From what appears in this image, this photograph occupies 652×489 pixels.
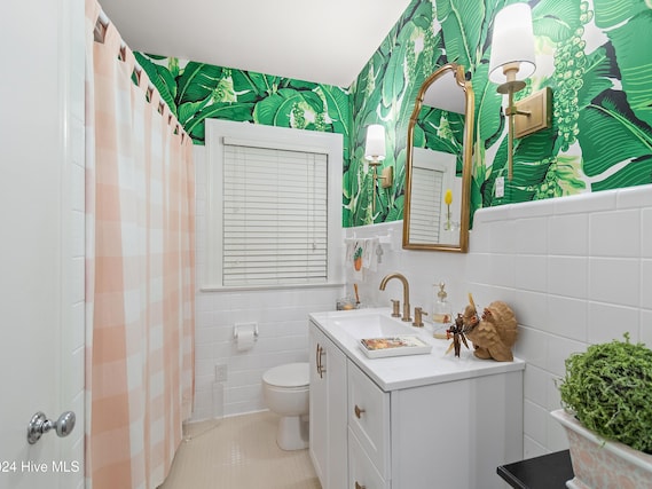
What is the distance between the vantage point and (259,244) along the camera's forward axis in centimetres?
245

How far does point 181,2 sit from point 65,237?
1653 millimetres

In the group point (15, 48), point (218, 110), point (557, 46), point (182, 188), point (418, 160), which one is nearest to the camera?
point (15, 48)

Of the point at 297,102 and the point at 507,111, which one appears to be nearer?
the point at 507,111

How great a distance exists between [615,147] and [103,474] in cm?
188

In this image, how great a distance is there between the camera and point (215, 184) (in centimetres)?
235

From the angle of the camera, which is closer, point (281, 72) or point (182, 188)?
point (182, 188)

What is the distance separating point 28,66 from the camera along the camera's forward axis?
659 millimetres

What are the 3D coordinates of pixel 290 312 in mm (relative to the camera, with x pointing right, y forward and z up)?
(-283, 2489, -551)

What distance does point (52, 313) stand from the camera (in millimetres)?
734

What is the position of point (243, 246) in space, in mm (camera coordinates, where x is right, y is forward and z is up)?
(-642, 2424, -19)

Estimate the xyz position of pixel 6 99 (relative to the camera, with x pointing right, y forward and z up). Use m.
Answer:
(-0.60, 0.60, 0.27)

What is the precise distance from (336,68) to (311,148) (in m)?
0.62

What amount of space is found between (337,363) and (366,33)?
1974 millimetres

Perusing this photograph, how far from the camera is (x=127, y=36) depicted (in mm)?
2041

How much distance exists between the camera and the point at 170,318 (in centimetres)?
168

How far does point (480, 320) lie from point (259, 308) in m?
1.79

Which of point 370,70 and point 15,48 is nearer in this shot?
point 15,48

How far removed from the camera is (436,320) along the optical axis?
1.29 meters

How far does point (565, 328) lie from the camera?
2.76 feet

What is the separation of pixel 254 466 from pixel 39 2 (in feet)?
7.09

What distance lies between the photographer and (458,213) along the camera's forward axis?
4.14ft

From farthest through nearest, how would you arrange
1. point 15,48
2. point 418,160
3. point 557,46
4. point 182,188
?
point 182,188, point 418,160, point 557,46, point 15,48
